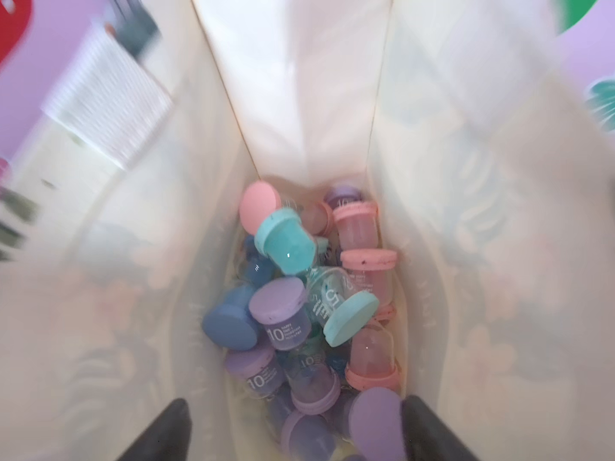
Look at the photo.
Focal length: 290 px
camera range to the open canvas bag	8 in
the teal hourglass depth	9 in
